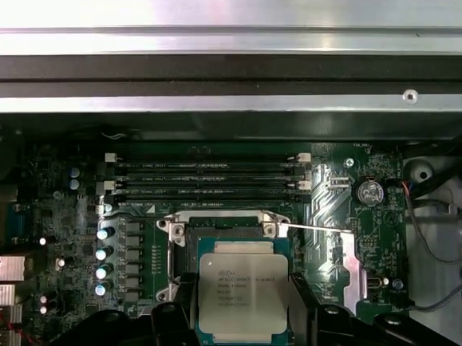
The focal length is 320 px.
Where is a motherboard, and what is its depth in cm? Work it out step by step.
Position in the image: (123, 218)
Endpoints: (7, 243), (403, 225)
Span in pixels = sqrt((403 - 7)**2 + (243 - 225)**2) = 396 px
Actual span ~ 30.2 cm
Distance = focal length * actual span / span in pixels = 320 * 30.2 / 396 = 24.4 cm
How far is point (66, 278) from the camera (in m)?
0.24
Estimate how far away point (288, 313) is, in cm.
14.6
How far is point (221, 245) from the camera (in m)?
0.15
